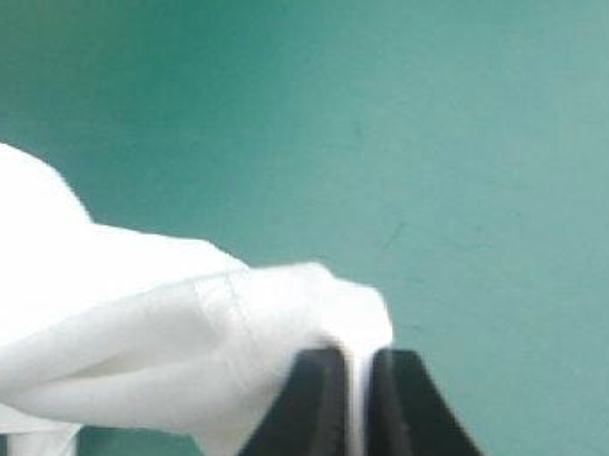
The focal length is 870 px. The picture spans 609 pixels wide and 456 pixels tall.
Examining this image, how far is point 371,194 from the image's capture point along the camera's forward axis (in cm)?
41.3

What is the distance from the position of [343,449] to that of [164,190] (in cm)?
32.7

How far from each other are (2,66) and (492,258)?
256 millimetres

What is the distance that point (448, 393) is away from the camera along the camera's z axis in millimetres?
383

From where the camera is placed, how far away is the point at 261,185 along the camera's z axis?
415 mm

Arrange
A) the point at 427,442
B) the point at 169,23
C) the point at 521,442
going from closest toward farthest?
1. the point at 427,442
2. the point at 521,442
3. the point at 169,23

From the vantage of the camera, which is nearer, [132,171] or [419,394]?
[419,394]

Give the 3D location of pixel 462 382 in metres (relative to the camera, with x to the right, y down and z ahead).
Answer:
(0.069, 0.067, 0.385)

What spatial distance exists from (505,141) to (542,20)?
7.2 centimetres

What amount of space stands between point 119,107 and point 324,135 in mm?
101

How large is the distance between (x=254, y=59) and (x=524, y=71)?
0.445 feet

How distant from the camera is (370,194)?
16.27 inches

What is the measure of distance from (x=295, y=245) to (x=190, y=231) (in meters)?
0.049

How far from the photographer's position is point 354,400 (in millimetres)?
108

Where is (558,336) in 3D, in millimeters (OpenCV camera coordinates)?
(113, 48, 390)

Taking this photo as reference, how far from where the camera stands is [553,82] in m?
0.430

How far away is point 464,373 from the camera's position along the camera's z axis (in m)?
0.386

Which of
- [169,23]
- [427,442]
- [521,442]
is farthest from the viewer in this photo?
[169,23]

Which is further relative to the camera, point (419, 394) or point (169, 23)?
point (169, 23)

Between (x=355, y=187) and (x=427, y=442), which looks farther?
(x=355, y=187)

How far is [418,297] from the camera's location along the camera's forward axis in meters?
0.397

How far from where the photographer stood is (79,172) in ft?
1.377

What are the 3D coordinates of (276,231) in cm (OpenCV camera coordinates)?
(-1.3, 0.2, 40.7)
